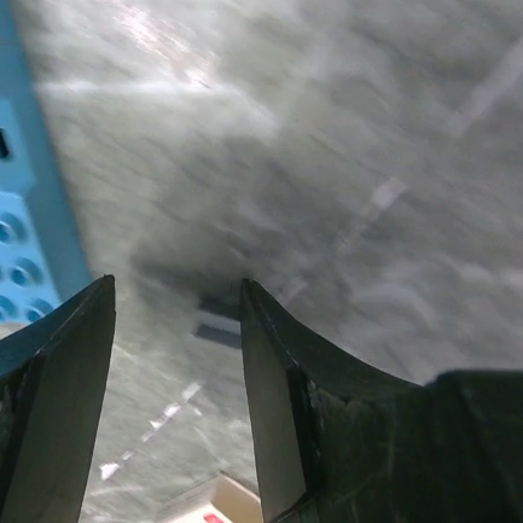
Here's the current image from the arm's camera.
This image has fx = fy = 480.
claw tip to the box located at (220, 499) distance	10.7 cm
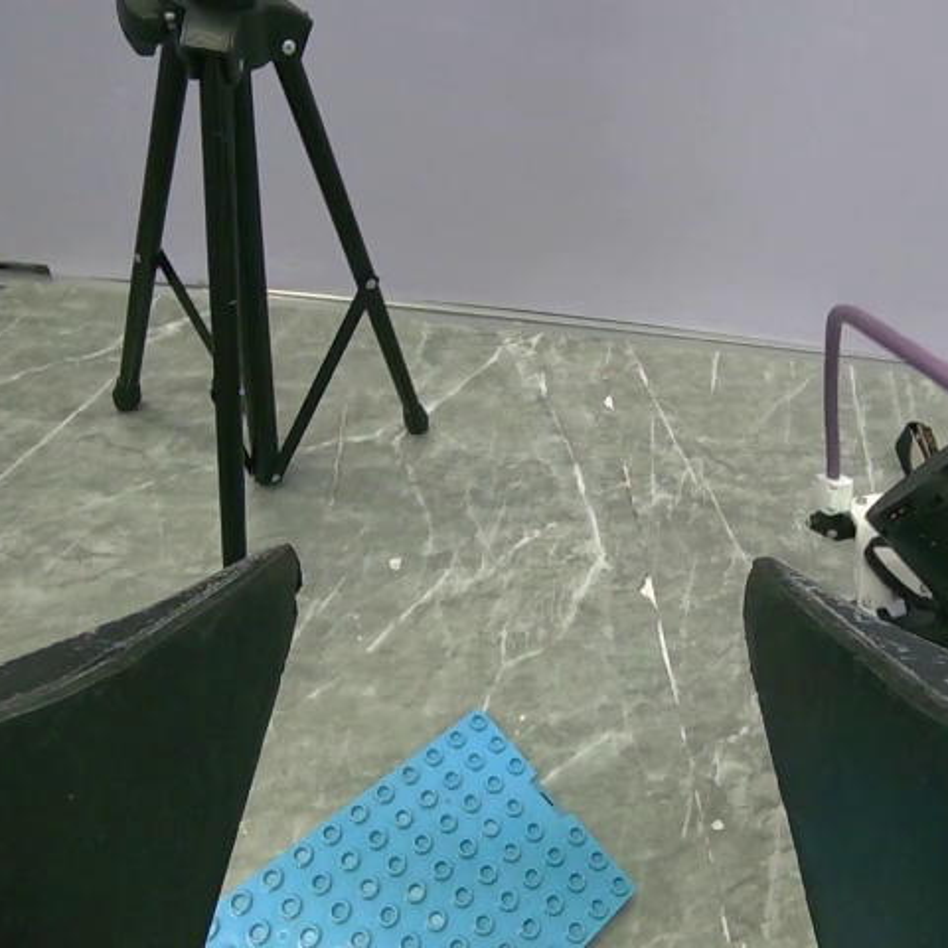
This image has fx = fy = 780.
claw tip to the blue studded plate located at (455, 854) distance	29.7 cm
